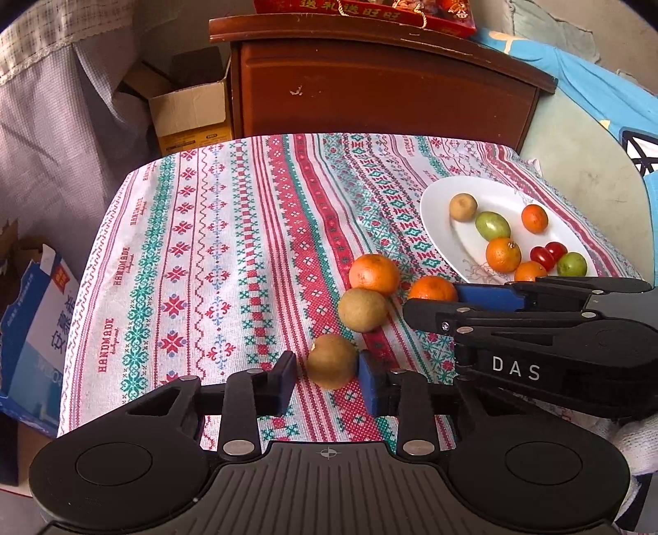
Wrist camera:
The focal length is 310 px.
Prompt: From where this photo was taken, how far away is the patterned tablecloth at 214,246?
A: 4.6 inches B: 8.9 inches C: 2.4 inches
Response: B

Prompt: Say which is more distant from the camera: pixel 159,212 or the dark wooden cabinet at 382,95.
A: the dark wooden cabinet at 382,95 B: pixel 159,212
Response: A

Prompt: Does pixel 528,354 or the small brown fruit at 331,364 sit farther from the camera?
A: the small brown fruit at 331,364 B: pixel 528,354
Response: A

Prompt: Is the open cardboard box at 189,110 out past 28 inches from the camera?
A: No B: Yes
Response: A

